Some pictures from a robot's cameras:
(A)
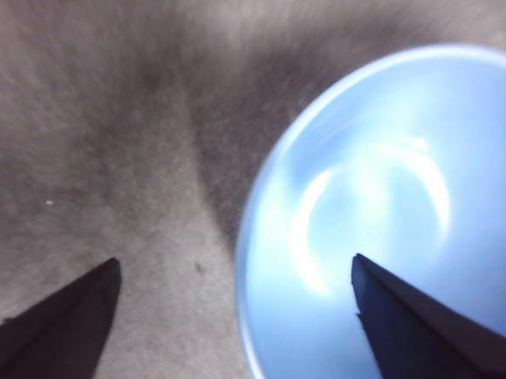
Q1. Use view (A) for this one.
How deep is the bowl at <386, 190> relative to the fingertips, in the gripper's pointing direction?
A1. About 4.7 cm

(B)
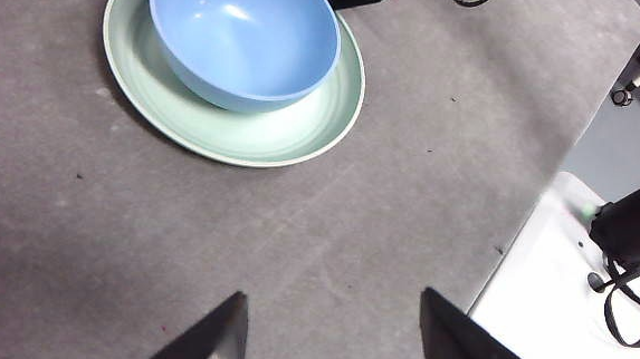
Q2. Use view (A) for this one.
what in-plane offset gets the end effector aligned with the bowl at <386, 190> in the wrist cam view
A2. 6.2 cm to the right / 0.7 cm up

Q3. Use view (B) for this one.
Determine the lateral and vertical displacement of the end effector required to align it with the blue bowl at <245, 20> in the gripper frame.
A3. 7.9 cm to the left / 4.9 cm up

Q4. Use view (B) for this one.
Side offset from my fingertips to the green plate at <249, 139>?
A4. 6.6 cm to the left

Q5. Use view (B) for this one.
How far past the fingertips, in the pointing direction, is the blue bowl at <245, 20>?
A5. About 35.7 cm

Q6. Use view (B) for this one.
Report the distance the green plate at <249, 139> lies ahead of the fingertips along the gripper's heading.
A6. About 26.6 cm

